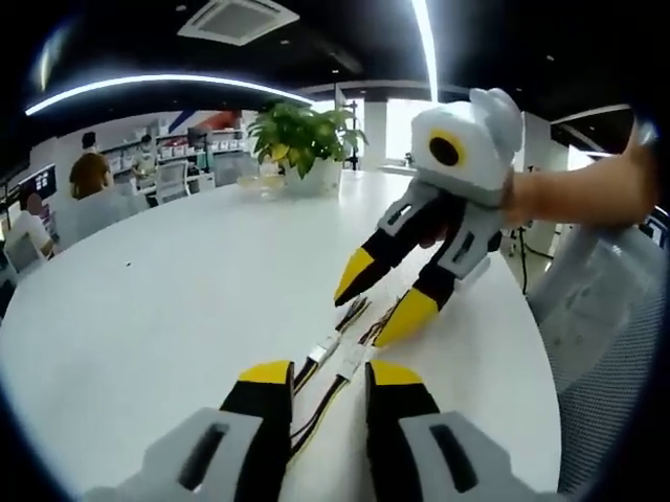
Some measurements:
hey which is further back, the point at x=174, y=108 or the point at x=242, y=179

the point at x=174, y=108

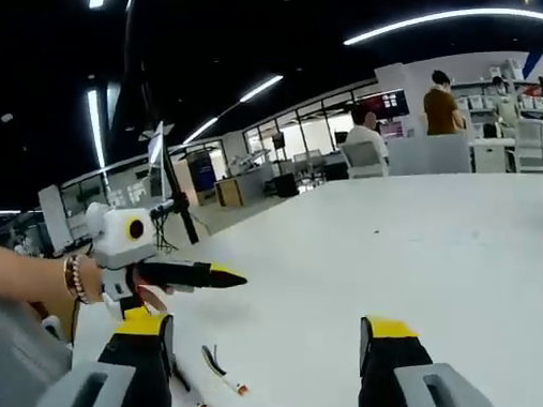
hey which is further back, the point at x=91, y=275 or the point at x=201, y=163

the point at x=201, y=163

